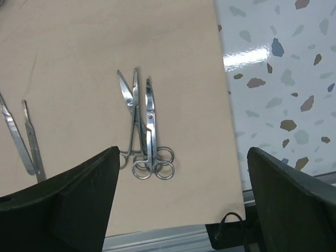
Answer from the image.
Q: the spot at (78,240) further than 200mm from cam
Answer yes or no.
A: No.
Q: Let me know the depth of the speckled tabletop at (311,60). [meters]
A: About 0.277m.
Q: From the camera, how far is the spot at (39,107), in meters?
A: About 0.315m.
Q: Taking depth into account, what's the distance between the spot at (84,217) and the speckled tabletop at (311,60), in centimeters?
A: About 28.5cm.
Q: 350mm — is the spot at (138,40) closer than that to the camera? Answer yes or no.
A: Yes.
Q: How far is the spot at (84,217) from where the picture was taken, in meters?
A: About 0.100m.
